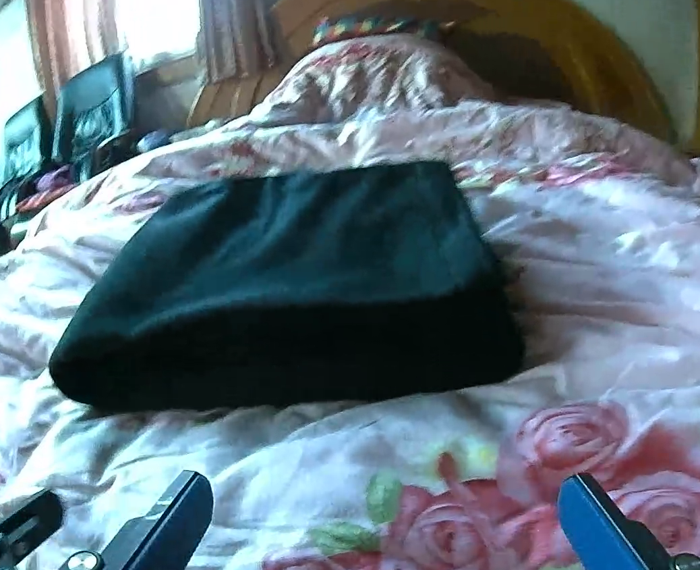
Distance of the spot at (333, 397) from camera < 0.092 m?
Answer:
no
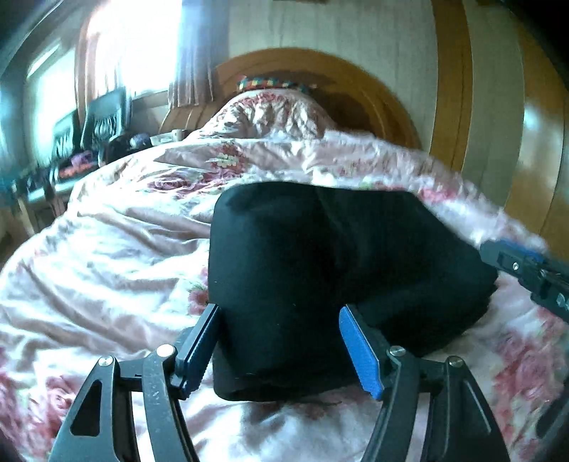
Distance of the spot at (365, 160) from camera < 1.1 m?
Answer:
yes
